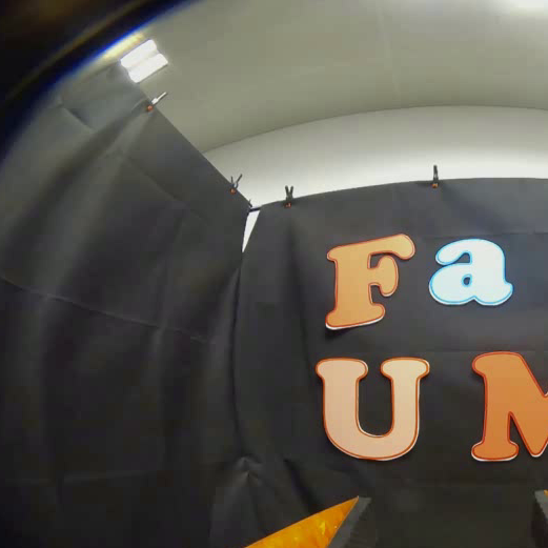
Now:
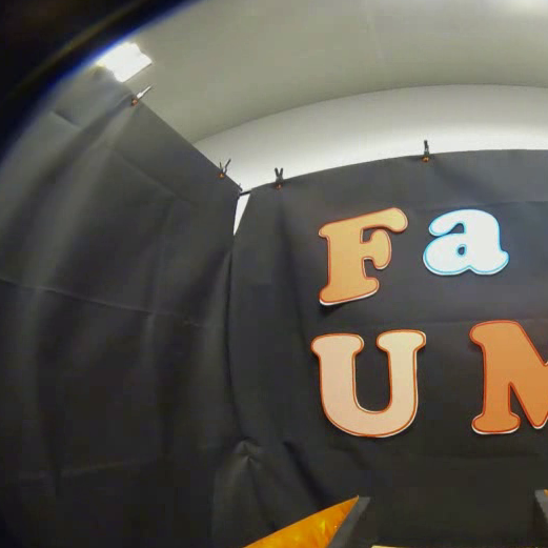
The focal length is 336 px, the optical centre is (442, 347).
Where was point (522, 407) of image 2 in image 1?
[521, 436]
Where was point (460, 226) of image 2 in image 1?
[466, 256]
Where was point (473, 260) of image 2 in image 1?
[478, 290]
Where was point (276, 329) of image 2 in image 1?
[281, 350]
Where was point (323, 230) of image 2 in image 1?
[331, 254]
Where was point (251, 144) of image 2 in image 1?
[263, 159]
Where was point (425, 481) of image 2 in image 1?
[423, 504]
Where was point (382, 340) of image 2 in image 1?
[386, 367]
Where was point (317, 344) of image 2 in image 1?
[321, 367]
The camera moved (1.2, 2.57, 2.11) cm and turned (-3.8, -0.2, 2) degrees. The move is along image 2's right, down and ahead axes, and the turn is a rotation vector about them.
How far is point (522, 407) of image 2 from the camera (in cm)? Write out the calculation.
Match in image 1: (521, 436)
Lens distortion: too large to triangulate
Depth by eye ~ 84.5 cm
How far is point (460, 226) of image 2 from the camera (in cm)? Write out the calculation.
Match in image 1: (466, 256)
Lens distortion: too large to triangulate
Depth by eye ~ 93.5 cm
